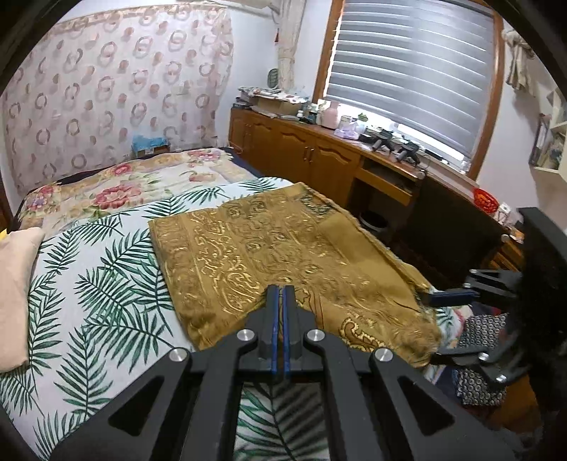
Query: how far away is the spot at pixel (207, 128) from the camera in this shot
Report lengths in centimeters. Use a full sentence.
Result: In camera coordinates, the spot at pixel (207, 128) has a depth of 188 cm.
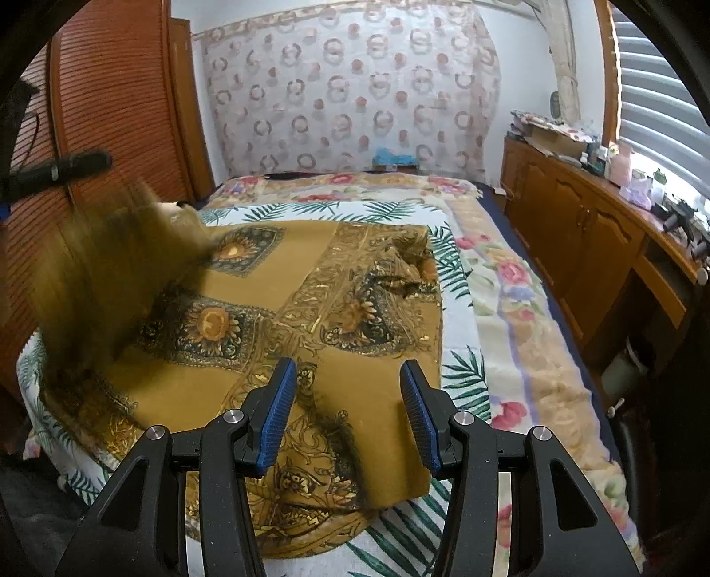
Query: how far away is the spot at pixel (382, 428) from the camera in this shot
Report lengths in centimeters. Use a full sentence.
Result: In camera coordinates, the spot at pixel (382, 428) has a depth of 12 cm.
